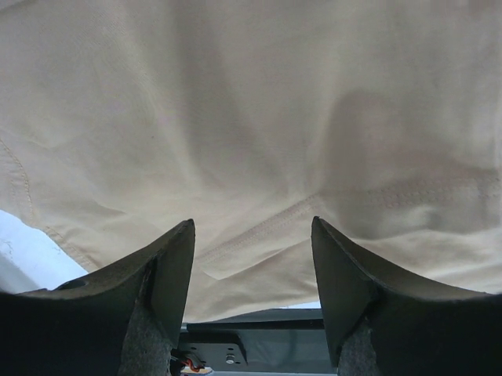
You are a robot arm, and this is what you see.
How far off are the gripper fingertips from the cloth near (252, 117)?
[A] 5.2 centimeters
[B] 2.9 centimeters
[A]
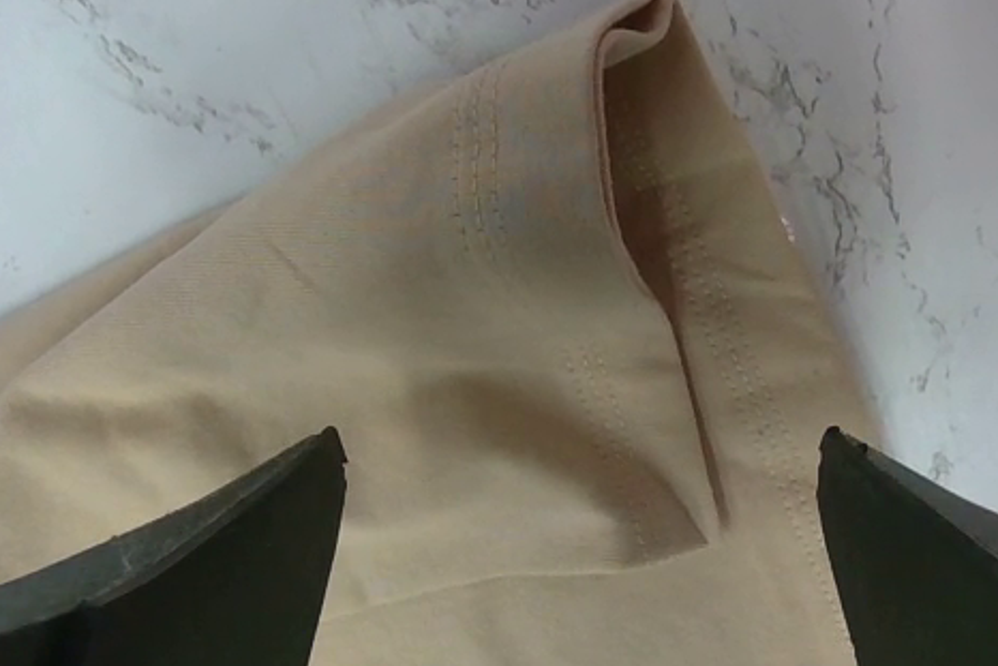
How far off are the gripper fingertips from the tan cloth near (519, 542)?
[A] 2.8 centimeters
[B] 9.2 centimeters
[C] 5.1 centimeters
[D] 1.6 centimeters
[C]
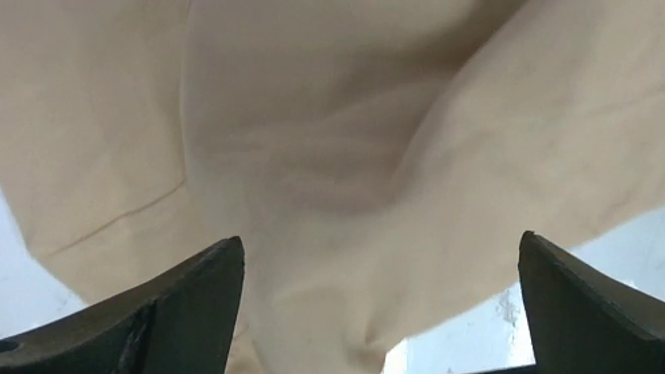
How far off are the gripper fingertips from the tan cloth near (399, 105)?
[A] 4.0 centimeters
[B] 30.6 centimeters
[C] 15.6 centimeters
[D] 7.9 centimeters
[D]
